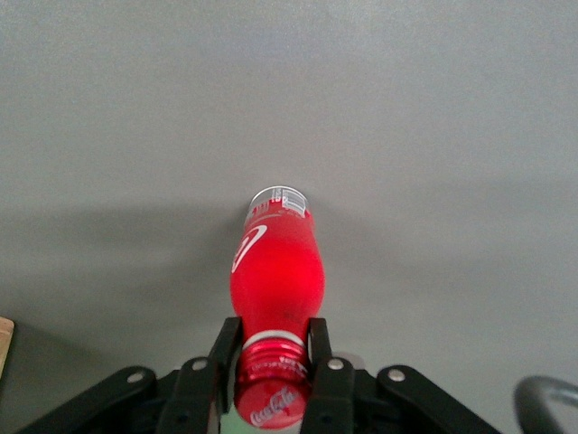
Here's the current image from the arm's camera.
(1) Of the two, the surface at [273, 186] and the surface at [462, 394], which one is farther back?
Solution: The surface at [462, 394], it's more distant.
(2) Of the two, the surface at [64, 345] and the surface at [215, 139], which one is farther back?
Solution: The surface at [64, 345], it's more distant.
(3) Please report the distance between the lens and the surface at [423, 231].
Solution: Depth: 30.1 centimetres.
(4) Distance of the surface at [195, 196] from the lens?
Solution: Approximately 27.2 centimetres.
(5) Give the 3D distance separating the surface at [215, 139] and the surface at [64, 345].
Solution: roughly 22.7 centimetres
(6) Is the camera more than 20 centimetres away from the surface at [498, 36]?
Solution: yes
